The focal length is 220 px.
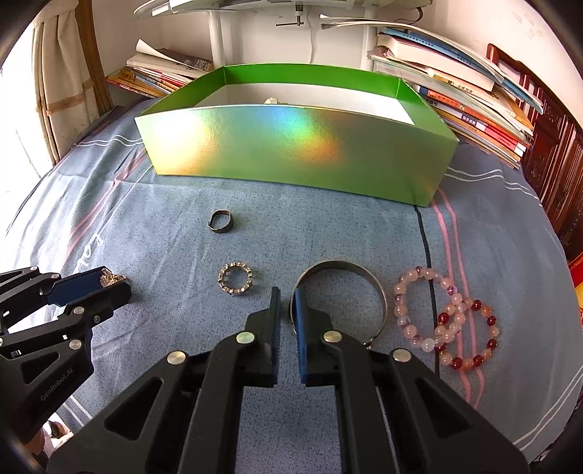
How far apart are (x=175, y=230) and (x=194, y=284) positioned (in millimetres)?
54

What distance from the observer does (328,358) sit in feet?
0.229

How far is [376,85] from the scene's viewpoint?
253mm

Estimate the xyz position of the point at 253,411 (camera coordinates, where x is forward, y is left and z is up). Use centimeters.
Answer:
(8.9, 1.8, -9.0)

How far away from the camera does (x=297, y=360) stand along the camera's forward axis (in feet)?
0.354

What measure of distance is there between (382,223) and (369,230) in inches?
0.55

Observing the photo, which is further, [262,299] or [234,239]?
[234,239]

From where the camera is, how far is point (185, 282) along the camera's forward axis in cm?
13.7

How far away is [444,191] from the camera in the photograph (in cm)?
18.1

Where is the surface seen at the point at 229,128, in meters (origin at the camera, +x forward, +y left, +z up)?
(0.152, 0.045, 0.082)

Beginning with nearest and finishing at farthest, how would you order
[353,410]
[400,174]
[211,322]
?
1. [353,410]
2. [211,322]
3. [400,174]

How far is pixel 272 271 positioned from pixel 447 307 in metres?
0.123

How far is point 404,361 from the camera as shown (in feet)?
0.199

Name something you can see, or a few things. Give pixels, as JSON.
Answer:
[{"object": "white lamp post", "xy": [218, 35]}, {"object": "silver bangle", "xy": [341, 266]}]

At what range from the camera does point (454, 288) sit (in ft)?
0.397

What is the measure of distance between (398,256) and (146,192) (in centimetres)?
23.9

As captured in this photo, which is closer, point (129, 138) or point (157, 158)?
point (157, 158)

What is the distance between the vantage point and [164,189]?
0.641ft
